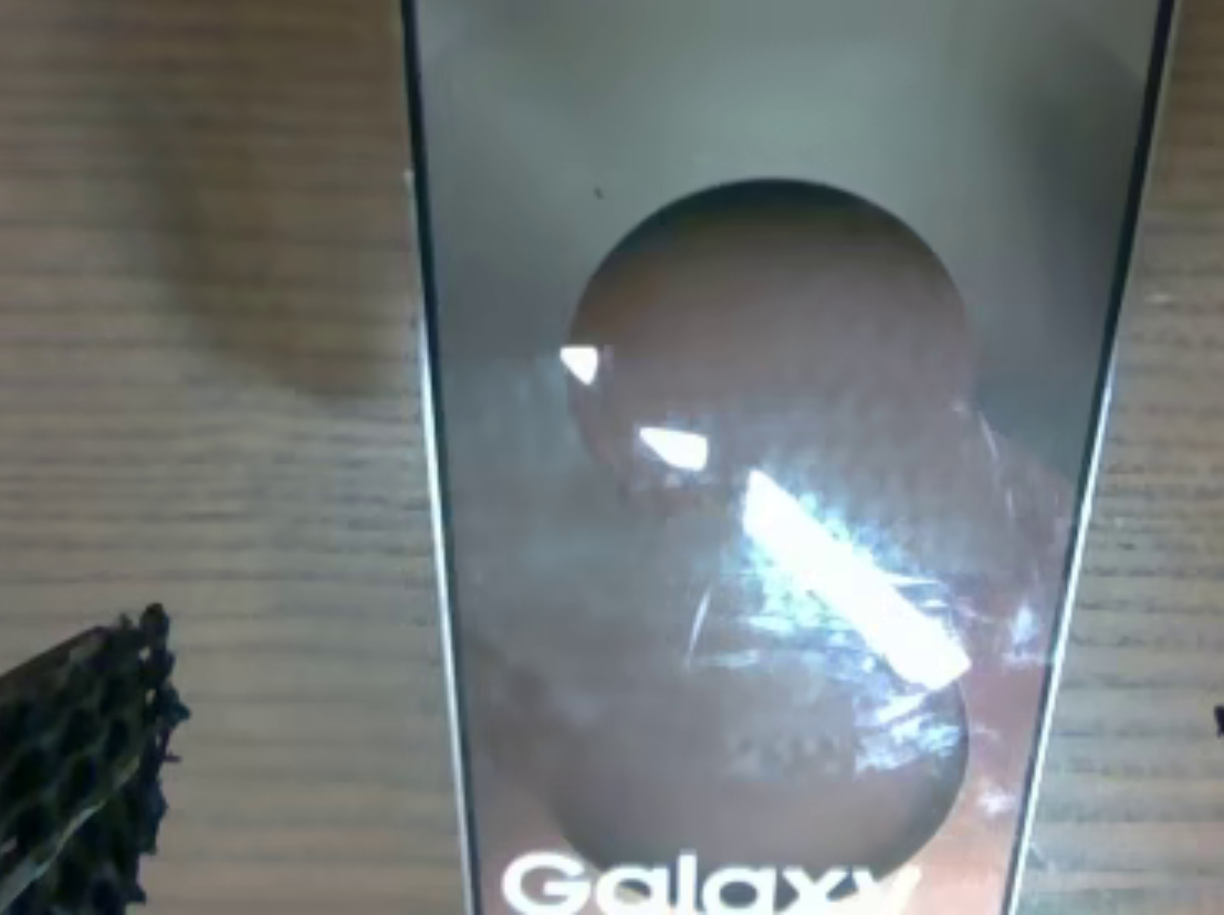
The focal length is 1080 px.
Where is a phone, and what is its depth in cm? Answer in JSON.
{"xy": [791, 97], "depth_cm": 10.9}
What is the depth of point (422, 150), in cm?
11.0
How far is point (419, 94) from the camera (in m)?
0.108
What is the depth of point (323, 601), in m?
0.140
